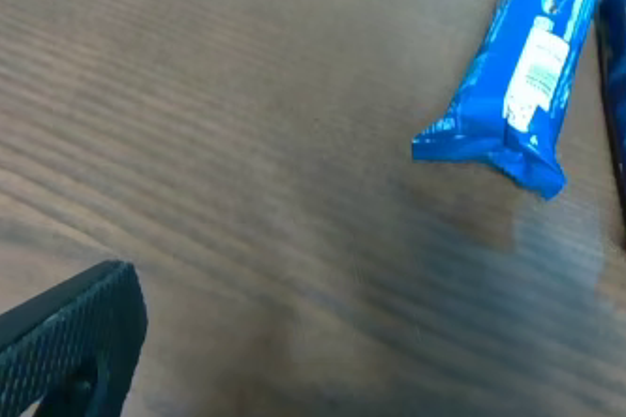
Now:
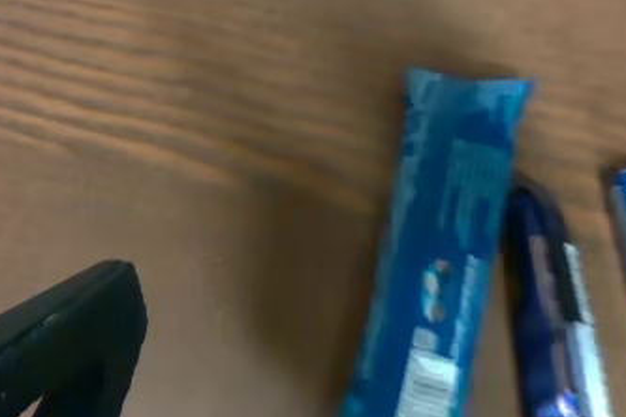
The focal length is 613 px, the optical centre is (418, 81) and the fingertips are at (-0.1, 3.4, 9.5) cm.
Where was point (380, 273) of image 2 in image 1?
out of view
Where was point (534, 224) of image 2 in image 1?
out of view
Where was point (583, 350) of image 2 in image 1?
out of view
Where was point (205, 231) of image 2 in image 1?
out of view
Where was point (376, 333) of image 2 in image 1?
[501, 22]
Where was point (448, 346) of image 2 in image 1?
[561, 33]
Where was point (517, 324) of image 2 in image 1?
[607, 78]
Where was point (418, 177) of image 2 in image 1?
out of view
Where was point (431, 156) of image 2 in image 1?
out of view
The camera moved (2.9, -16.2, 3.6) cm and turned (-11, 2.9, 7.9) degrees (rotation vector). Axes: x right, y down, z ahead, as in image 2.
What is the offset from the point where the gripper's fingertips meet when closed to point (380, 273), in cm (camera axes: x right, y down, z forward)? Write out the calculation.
Same point in image 1: out of view, so can't triangulate
Estimated depth ≈ 22.2 cm
Right of the camera = (x - centre x) × depth / focal length = (380 - 418) × 22.2 / 613 = -1.4 cm
Down from the camera = (y - centre y) × depth / focal length = (273 - 81) × 22.2 / 613 = 7.0 cm
From the fingertips = (right, down, depth) - fingertips = (-1.4, 7.0, 22.2) - (-0.1, 3.4, 9.5) = (-1.3, 3.6, 12.7) cm
Between the fingers? no
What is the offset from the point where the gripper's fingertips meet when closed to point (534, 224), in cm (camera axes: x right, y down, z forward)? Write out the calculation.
Same point in image 1: out of view, so can't triangulate
Estimated depth ≈ 24.3 cm
Right of the camera = (x - centre x) × depth / focal length = (534 - 418) × 24.3 / 613 = 4.6 cm
Down from the camera = (y - centre y) × depth / focal length = (224 - 81) × 24.3 / 613 = 5.7 cm
From the fingertips = (right, down, depth) - fingertips = (4.6, 5.7, 24.3) - (-0.1, 3.4, 9.5) = (4.7, 2.3, 14.8) cm
Between the fingers? no
